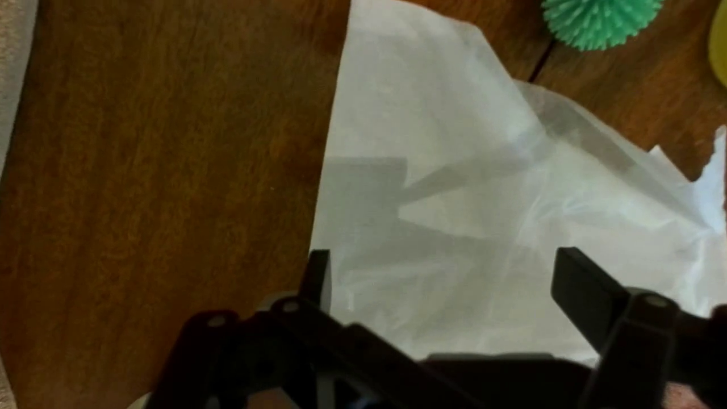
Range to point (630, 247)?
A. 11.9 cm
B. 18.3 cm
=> B
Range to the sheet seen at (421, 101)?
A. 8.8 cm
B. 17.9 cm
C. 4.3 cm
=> B
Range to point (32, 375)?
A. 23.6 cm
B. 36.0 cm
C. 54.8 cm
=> A
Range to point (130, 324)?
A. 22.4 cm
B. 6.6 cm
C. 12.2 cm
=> A
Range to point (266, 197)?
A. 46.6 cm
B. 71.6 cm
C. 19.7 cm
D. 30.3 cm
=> C
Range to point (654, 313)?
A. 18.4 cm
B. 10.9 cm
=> B
